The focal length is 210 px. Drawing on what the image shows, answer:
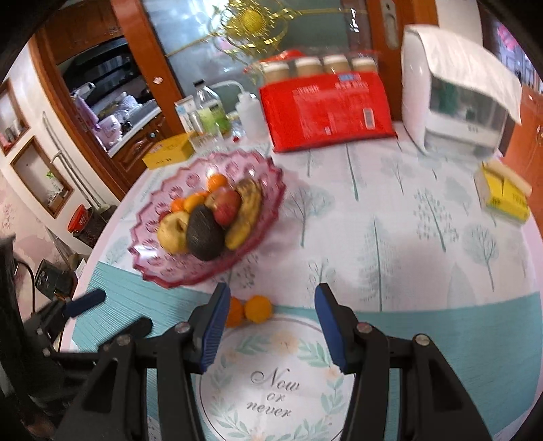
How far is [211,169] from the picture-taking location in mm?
388

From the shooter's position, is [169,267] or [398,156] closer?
[169,267]

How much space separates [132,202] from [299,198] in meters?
0.477

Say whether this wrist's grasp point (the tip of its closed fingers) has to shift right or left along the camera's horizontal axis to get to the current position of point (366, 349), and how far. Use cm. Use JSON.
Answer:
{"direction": "right", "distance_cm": 3.5}

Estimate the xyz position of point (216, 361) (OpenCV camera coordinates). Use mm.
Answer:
(-72, 164, 224)

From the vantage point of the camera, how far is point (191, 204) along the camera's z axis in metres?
0.314

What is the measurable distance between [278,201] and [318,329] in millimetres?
168

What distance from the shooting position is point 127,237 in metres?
0.413

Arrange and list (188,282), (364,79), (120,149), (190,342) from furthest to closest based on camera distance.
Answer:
(120,149) → (364,79) → (188,282) → (190,342)

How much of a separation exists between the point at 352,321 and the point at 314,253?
20.2cm

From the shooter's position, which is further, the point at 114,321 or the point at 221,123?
the point at 221,123

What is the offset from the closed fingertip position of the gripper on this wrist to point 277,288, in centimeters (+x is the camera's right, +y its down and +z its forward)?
(0.6, 3.6, 13.9)

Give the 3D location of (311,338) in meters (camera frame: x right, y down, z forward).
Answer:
(0.046, 0.124, 0.220)

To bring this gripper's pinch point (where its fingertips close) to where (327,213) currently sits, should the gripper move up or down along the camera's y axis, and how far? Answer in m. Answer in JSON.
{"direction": "up", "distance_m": 0.068}

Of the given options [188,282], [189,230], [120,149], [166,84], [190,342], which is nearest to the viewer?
[190,342]

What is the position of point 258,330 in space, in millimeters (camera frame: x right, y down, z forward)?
(-18, 122, 240)

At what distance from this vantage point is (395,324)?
0.661 feet

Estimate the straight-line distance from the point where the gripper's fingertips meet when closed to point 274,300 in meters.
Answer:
0.139

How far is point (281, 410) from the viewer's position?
0.174 m

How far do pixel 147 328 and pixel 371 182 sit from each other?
0.384m

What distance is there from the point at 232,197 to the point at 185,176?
15.0 cm

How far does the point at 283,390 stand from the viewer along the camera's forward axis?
18.9 cm

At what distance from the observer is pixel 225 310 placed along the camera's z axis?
0.340 ft

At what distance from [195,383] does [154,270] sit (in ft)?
0.551

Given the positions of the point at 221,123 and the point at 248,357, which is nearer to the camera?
the point at 248,357

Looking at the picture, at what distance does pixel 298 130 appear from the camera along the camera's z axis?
38.7 cm

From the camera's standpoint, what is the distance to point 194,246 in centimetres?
26.9
